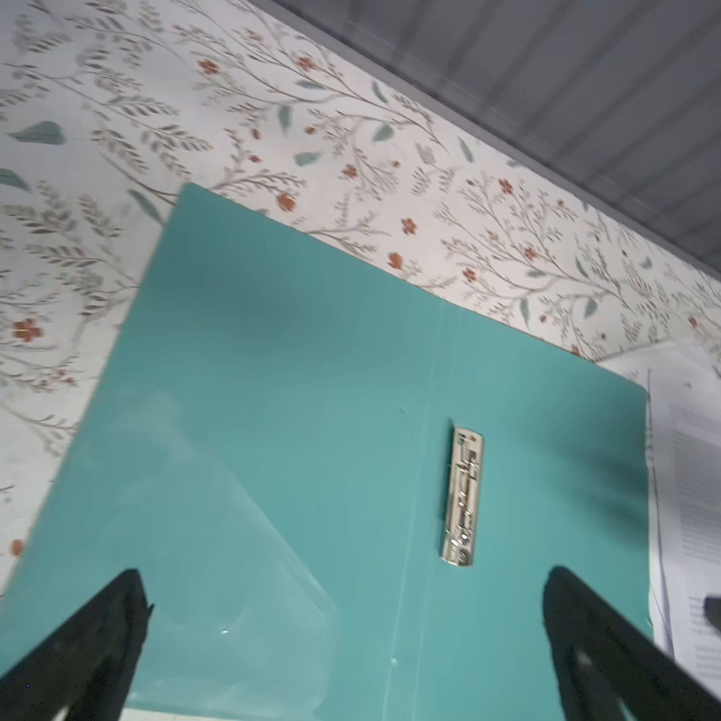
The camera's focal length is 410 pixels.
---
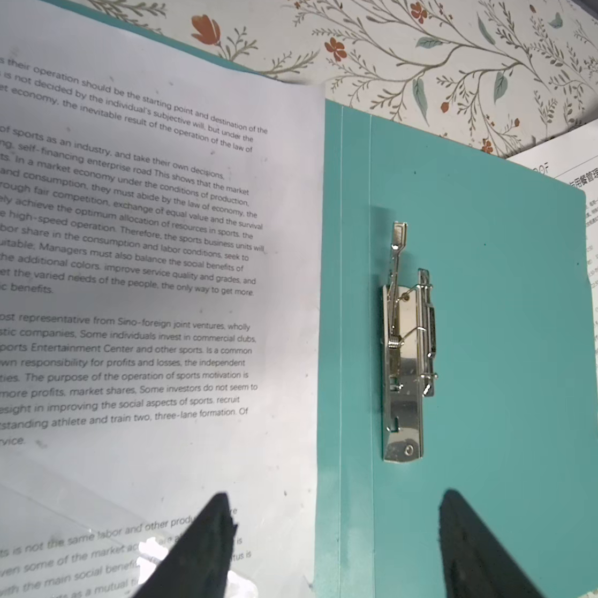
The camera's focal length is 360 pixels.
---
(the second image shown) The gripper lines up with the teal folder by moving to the right.
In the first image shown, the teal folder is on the left.
